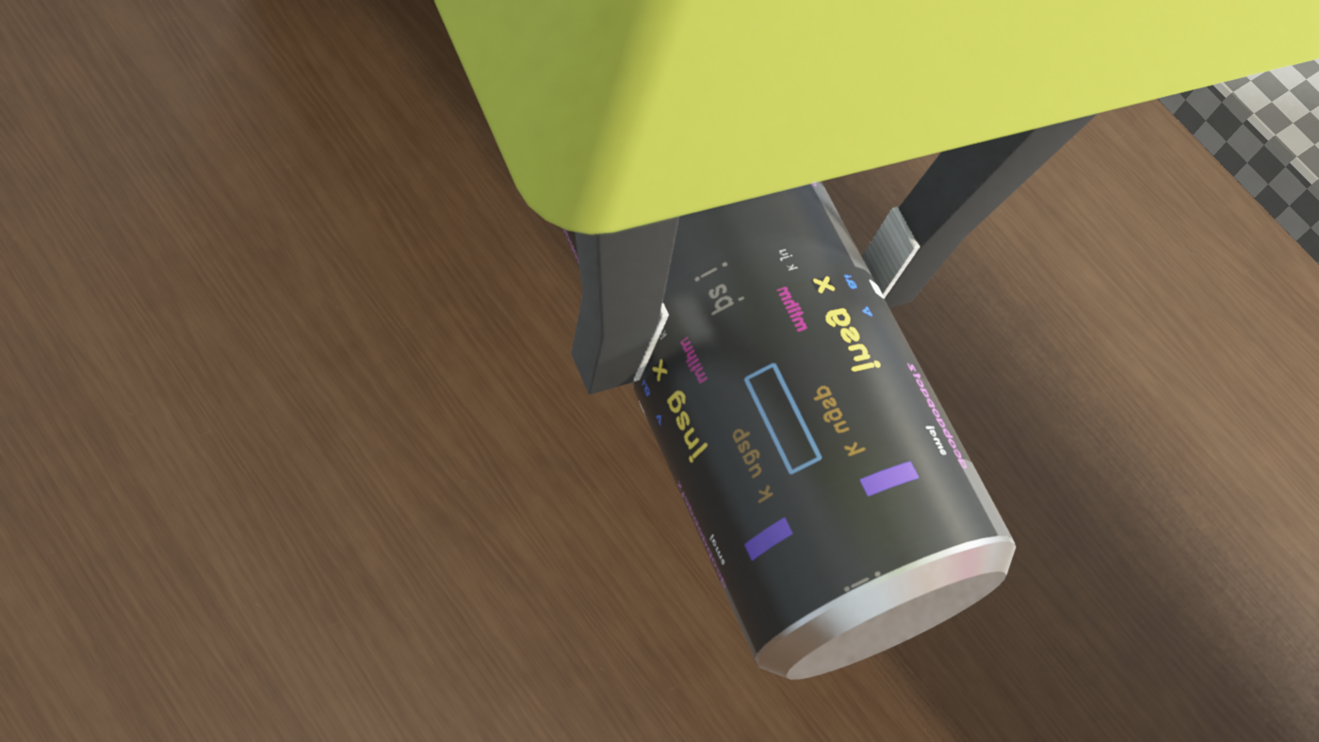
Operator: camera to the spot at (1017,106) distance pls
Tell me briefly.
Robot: Close to 19.3 centimetres.
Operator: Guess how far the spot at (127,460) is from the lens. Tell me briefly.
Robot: Roughly 118.8 centimetres.
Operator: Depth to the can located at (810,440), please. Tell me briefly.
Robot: Estimated at 25.9 centimetres.
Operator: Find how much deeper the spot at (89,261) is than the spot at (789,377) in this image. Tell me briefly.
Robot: by 100.0 centimetres
